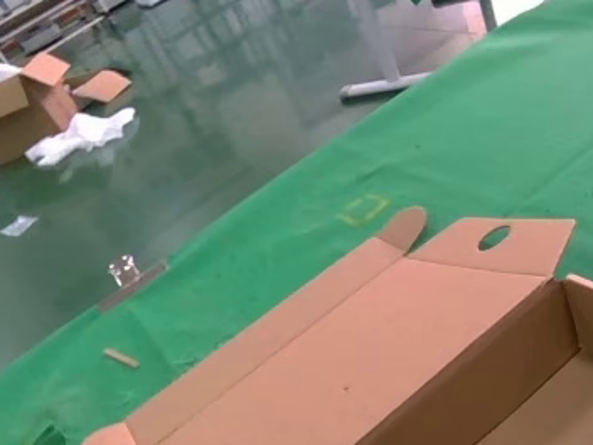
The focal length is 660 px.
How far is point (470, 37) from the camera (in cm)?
291.7
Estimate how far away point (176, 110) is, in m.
3.627
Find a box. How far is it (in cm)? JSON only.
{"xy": [24, 108], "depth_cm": 377.2}
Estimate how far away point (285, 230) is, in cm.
60.7
